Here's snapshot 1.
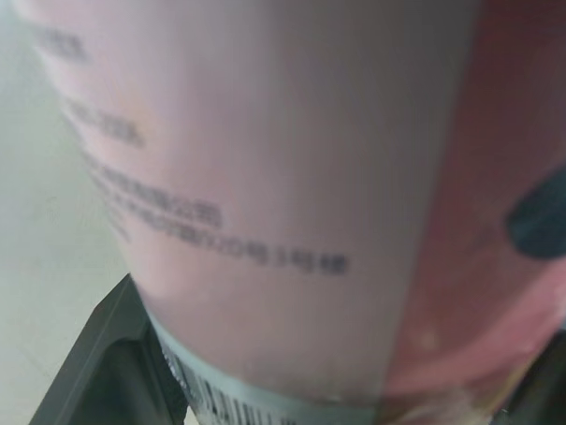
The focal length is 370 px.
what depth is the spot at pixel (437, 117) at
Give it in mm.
37
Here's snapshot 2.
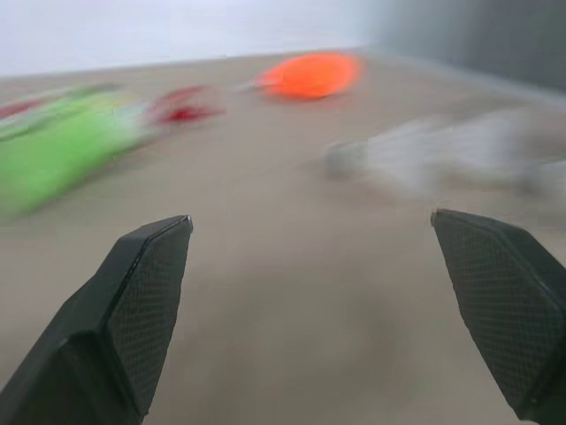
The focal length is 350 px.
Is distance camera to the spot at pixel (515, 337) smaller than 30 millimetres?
no
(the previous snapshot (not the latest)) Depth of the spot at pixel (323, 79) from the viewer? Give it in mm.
36
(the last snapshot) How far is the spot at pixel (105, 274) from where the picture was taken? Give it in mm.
67
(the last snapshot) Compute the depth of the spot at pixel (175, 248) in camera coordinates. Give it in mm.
91
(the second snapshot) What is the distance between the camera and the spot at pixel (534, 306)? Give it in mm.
63
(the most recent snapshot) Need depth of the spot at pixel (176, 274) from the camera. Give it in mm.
90
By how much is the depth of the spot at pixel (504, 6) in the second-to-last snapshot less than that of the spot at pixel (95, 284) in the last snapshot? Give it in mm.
32
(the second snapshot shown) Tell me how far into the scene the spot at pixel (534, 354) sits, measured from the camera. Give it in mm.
63
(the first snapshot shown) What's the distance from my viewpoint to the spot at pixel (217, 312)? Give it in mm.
53
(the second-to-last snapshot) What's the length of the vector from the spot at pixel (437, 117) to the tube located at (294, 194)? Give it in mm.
17
